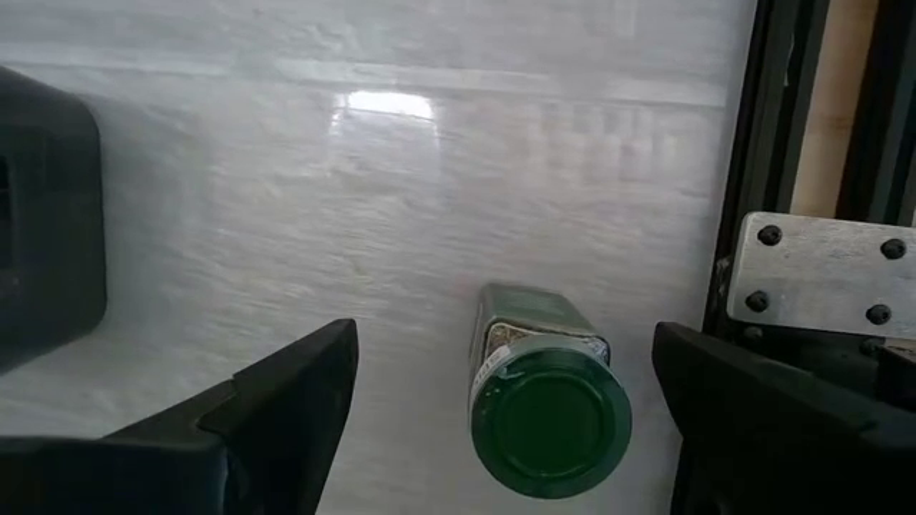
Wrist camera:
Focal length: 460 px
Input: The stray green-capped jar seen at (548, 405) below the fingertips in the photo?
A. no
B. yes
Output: B
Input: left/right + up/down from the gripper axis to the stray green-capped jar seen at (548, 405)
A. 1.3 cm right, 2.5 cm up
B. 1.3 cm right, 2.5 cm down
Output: B
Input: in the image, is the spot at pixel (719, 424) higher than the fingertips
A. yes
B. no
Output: B
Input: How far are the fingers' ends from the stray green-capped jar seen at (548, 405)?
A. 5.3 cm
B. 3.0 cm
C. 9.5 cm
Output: B
